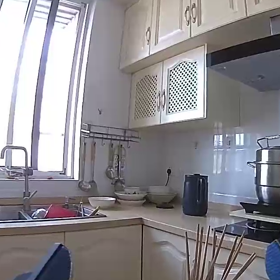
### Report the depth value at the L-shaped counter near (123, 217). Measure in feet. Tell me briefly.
The depth is 4.6 feet.

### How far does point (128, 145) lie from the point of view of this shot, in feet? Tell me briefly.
The camera is 7.0 feet from point (128, 145).

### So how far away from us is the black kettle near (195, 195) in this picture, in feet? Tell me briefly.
Estimated at 5.0 feet.

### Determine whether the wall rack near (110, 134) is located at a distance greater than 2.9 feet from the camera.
yes

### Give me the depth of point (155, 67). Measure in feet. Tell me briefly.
6.4 feet, roughly.

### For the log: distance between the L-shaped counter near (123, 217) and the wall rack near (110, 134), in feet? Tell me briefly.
approx 2.6 feet

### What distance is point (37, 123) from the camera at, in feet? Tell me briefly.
The depth is 6.0 feet.

